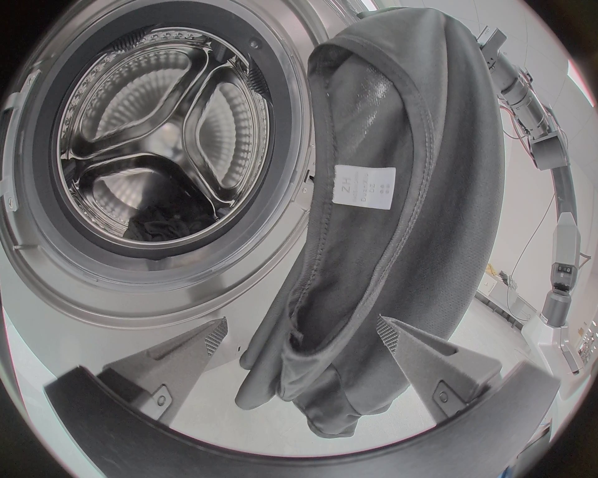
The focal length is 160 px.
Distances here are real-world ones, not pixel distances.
The distance separating the spot at pixel [233, 142] and the spot at pixel [219, 224] is roughly 303 millimetres.
The spot at pixel [219, 224] lies at roughly 246 millimetres from the camera.
Looking through the camera, the spot at pixel [180, 229] is about 287 millimetres away.
The distance from the camera to the spot at pixel [233, 142] minus the distance to the spot at pixel [162, 274] comes out to 253 millimetres.
The actual distance between the spot at pixel [162, 274] and the spot at pixel [250, 143] is close to 429 millimetres.
The spot at pixel [268, 198] is at a depth of 212 millimetres.
The camera is separated from the spot at pixel [269, 238] by 236 millimetres.
